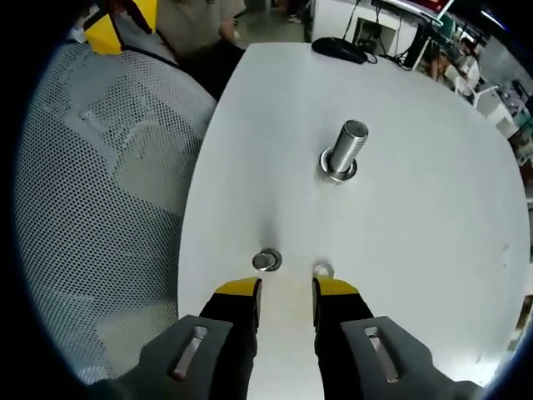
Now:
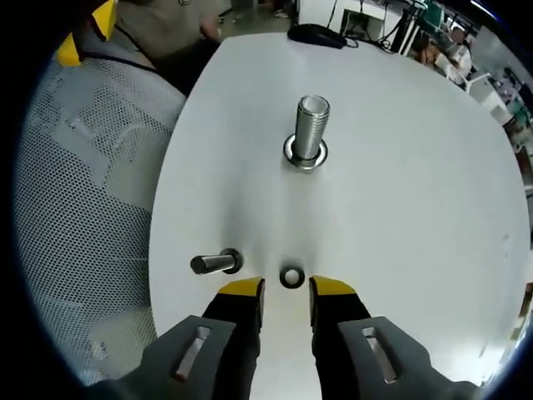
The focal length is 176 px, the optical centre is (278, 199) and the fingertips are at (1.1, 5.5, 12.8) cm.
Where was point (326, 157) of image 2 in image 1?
[356, 171]
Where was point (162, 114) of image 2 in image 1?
[194, 116]
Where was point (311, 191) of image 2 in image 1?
[341, 201]
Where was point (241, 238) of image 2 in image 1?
[276, 243]
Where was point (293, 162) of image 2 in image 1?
[327, 174]
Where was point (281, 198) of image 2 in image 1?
[315, 206]
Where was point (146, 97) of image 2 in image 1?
[174, 96]
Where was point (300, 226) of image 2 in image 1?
[330, 232]
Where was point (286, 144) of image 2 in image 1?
[322, 158]
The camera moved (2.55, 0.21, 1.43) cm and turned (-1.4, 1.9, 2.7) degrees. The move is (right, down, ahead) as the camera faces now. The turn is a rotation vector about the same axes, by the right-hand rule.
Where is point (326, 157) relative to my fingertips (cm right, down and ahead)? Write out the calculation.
Same point in image 1: (356, 171)
Lens distortion: too large to triangulate
Depth ≈ 14.2 cm
Right of the camera ≈ 4.1 cm
Down from the camera ≈ -3.6 cm
Offset = (right, down, depth) - fingertips = (4.1, -3.6, 14.2) - (1.1, 5.5, 12.8) = (3.0, -9.1, 1.4) cm
If I closed now, would that point be between the fingertips? no
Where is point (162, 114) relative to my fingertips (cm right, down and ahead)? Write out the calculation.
Same point in image 1: (194, 116)
Lens distortion: too large to triangulate
Depth ≈ 17.4 cm
Right of the camera ≈ -15.1 cm
Down from the camera ≈ -11.2 cm
Offset = (right, down, depth) - fingertips = (-15.1, -11.2, 17.4) - (1.1, 5.5, 12.8) = (-16.2, -16.7, 4.6) cm
If I closed now, would that point be between the fingertips? no
